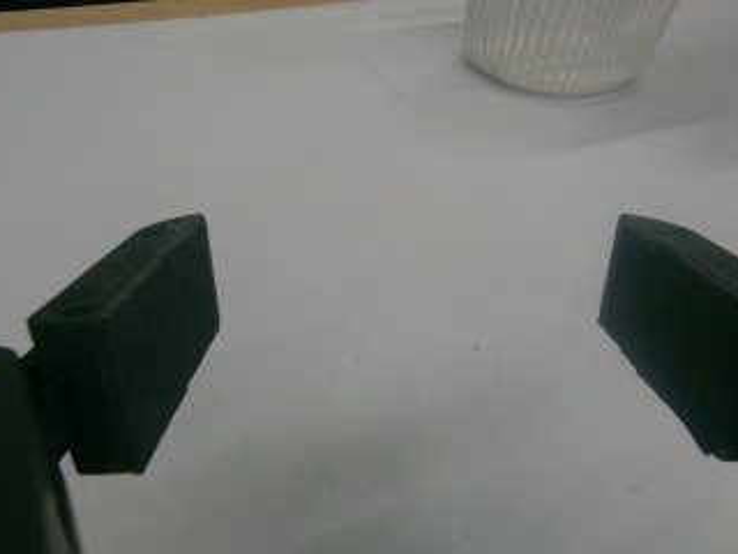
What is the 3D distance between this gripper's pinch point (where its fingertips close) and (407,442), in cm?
6.9

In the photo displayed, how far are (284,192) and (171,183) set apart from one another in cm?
5.1

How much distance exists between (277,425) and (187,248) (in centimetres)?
7.8

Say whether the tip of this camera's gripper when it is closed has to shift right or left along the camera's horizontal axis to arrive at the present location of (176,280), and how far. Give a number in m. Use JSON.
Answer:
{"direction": "left", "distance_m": 0.042}

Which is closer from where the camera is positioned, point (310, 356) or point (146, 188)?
point (310, 356)

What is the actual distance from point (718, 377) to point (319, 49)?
32.3 cm

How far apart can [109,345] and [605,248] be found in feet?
0.663

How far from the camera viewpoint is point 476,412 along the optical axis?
0.518ft

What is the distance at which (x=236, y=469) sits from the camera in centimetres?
14.2

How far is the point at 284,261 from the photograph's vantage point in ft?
0.650

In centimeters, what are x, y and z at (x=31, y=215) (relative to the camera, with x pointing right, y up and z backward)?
(-13.8, 2.5, -20.8)

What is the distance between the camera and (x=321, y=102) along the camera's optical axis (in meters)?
0.286

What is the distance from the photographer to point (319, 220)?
216 mm

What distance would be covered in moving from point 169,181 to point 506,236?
0.501 feet

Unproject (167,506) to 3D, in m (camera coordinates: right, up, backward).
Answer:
(-0.054, -0.061, -0.134)

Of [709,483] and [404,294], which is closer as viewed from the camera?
[709,483]

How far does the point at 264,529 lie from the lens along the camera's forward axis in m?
0.132

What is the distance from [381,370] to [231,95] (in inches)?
7.70

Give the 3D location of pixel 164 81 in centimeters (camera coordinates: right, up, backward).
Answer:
(-11.7, 11.2, -29.2)

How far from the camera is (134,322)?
7.5cm

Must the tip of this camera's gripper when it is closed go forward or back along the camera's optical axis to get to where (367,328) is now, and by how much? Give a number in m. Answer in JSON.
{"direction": "forward", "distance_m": 0.071}

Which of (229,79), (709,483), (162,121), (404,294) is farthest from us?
(229,79)

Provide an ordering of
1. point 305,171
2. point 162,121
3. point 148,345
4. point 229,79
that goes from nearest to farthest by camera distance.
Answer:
point 148,345
point 305,171
point 162,121
point 229,79

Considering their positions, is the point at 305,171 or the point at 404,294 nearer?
the point at 404,294

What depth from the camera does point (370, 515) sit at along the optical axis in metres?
0.135

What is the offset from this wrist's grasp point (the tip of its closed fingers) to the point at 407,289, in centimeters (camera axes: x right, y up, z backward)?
(0.6, -0.9, -8.5)

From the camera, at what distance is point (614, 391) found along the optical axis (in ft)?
0.542
